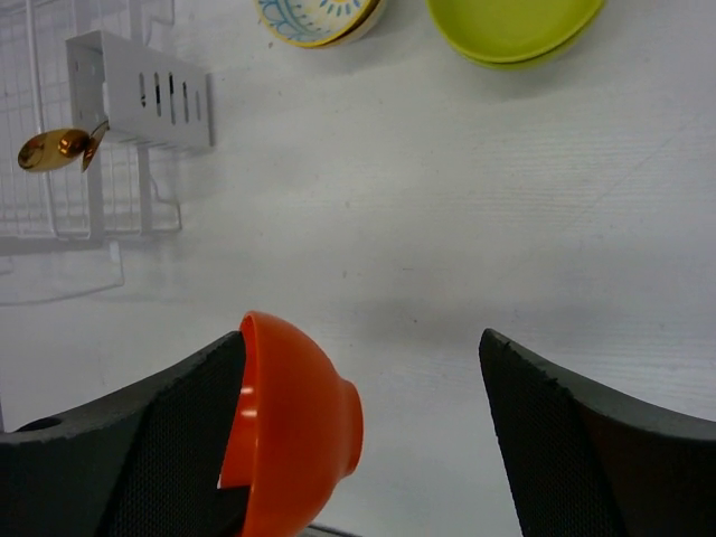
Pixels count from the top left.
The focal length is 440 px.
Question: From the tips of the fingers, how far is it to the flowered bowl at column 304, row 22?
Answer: 32.0 centimetres.

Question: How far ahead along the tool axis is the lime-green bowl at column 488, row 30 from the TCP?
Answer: 25.2 centimetres.

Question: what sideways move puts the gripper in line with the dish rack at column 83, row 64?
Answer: 24.5 centimetres left.

